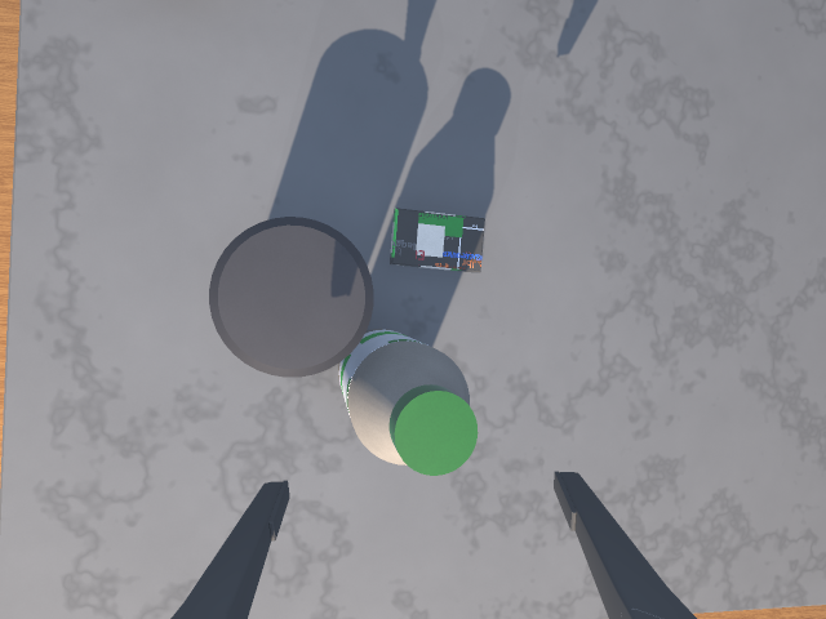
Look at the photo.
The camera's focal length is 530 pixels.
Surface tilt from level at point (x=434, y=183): 0 deg
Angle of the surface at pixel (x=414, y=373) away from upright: 23 deg
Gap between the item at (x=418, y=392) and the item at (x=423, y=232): 4.2cm
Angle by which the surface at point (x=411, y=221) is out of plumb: 90 deg
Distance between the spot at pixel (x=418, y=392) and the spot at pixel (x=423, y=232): 16.9cm
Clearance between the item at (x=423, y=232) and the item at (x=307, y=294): 2.7cm
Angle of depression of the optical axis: 79 deg
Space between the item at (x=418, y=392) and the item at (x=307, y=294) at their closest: 0.9cm
